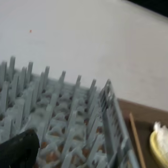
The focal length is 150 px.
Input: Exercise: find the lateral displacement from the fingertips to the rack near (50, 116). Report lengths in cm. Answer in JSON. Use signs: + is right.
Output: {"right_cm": -14.7}
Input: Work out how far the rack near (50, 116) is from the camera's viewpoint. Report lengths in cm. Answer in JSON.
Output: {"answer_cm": 39.0}
